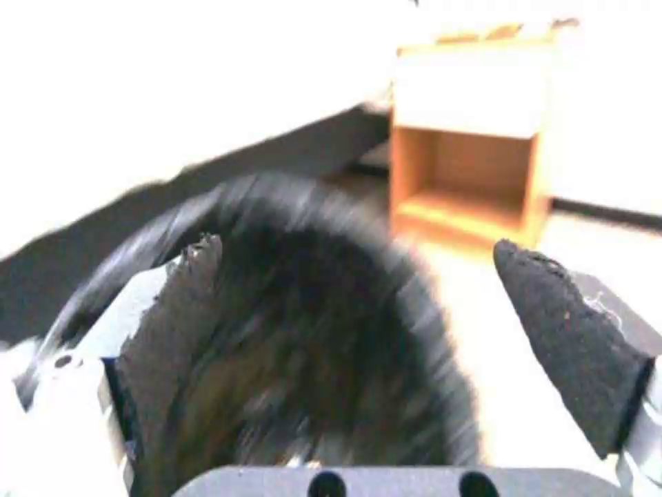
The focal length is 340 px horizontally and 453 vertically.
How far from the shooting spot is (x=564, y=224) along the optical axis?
1058mm

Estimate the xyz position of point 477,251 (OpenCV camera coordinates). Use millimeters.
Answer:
(410, 6, 950)

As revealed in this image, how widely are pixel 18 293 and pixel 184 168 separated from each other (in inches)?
10.79

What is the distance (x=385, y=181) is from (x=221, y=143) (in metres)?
0.966

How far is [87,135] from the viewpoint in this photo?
0.439 meters

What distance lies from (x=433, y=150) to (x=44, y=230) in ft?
3.663

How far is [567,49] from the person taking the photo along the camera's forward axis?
824 millimetres

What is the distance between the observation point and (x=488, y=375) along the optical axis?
0.655m

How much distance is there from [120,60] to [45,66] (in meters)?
0.085

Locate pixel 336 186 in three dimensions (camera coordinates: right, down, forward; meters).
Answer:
(0.016, -0.206, 1.478)

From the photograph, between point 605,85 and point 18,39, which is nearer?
point 18,39

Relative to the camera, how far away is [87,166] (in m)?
0.447

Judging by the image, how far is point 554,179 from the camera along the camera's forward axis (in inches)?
41.88

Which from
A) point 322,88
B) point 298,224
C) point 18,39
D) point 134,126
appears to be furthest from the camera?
point 322,88

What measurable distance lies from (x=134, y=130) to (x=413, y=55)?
69.2 cm

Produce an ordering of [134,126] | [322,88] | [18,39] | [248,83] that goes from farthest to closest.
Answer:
[322,88], [248,83], [134,126], [18,39]

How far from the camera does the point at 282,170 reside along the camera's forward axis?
815mm

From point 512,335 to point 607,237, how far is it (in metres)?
0.505

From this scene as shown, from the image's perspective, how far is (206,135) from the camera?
586mm

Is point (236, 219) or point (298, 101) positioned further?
point (298, 101)

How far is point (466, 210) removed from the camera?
1.037 metres

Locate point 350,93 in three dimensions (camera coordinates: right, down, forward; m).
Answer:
(0.045, -0.289, 0.836)

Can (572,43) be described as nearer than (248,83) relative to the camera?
No
